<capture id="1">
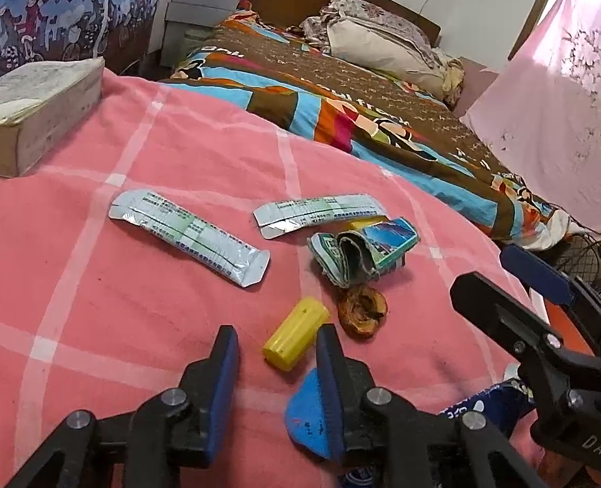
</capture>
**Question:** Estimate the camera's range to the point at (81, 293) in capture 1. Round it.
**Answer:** 10 centimeters

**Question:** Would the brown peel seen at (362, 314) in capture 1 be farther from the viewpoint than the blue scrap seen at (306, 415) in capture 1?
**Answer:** yep

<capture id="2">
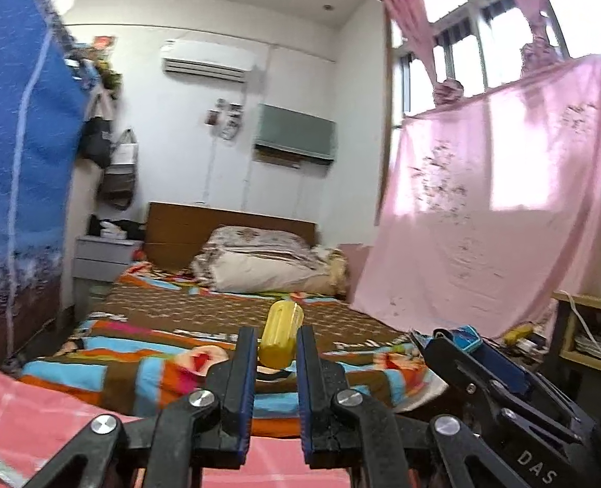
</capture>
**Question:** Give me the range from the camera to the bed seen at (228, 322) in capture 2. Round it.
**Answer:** 125 centimeters

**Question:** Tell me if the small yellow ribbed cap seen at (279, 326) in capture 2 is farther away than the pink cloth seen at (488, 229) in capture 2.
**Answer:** nope

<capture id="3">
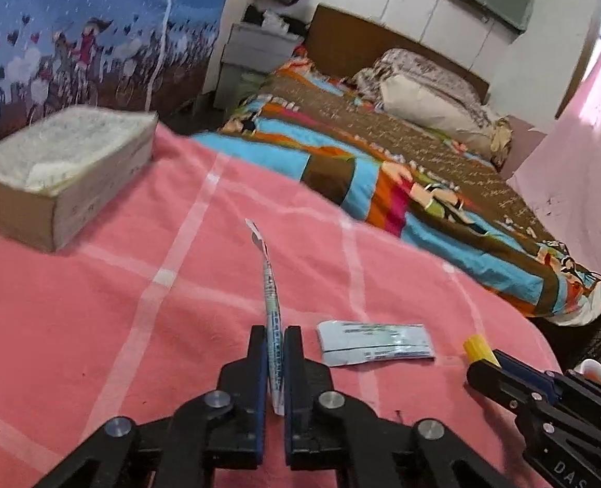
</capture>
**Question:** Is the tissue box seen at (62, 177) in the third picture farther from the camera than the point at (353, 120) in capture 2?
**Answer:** nope

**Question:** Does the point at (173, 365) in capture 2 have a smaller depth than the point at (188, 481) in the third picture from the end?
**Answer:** nope

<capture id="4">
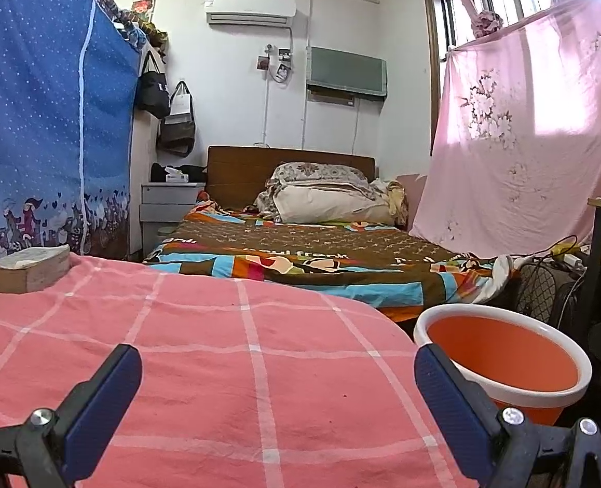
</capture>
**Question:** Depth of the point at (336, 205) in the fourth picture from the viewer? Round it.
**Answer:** 213 centimeters

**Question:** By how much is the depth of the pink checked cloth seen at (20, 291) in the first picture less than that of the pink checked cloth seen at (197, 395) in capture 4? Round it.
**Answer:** 9 centimeters

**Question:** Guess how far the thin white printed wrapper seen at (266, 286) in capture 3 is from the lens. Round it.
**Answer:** 14 centimeters

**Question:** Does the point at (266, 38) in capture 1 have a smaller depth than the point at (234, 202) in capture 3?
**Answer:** nope

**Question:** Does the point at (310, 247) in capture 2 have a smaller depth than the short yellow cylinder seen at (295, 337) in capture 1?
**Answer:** nope

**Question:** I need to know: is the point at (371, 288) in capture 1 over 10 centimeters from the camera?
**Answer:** yep

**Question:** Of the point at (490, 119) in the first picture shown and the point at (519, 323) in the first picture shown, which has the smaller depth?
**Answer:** the point at (519, 323) in the first picture shown

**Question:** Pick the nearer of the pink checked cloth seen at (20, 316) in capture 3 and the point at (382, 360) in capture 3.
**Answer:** the pink checked cloth seen at (20, 316) in capture 3

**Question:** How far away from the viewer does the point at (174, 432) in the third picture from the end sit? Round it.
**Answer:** 6 centimeters

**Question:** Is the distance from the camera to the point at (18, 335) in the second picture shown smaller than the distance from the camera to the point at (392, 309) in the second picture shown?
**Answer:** yep

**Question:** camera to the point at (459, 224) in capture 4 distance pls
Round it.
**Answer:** 156 centimeters

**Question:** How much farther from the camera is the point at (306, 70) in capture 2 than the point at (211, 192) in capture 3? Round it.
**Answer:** 260 centimeters

